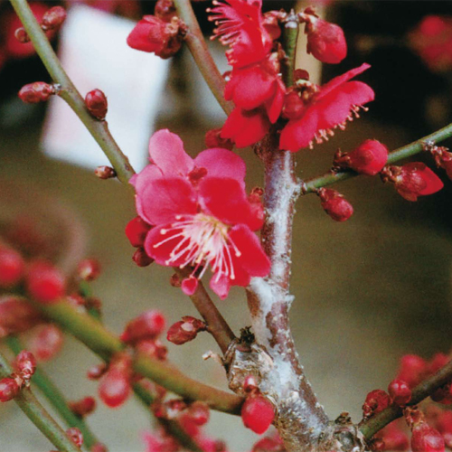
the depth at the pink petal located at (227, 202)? 13.0cm
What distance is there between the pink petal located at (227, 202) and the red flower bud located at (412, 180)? 3.8cm
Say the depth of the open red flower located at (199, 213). 13.5cm
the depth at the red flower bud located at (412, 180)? 14.9cm
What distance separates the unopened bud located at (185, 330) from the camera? 13.8cm
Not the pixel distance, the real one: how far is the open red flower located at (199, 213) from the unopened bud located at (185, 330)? 2.0cm
